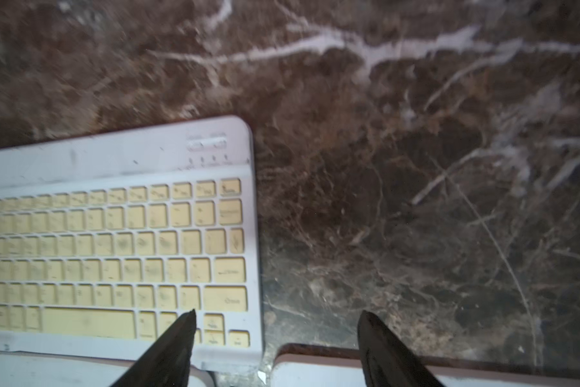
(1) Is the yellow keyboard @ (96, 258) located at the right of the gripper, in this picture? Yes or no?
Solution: no
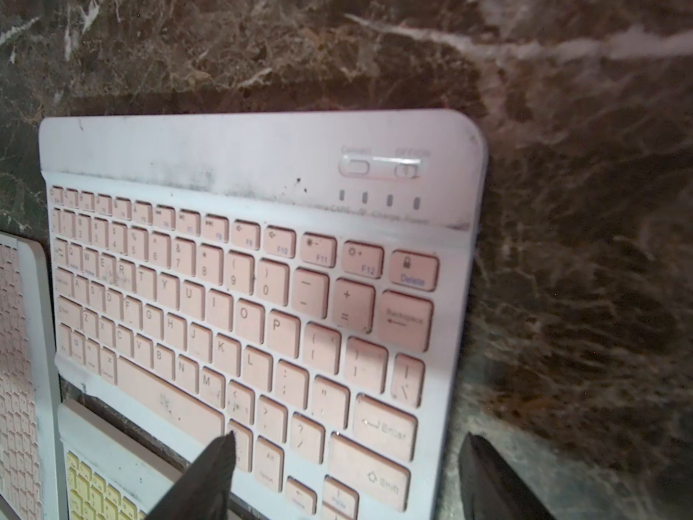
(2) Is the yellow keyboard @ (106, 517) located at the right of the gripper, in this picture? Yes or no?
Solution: no
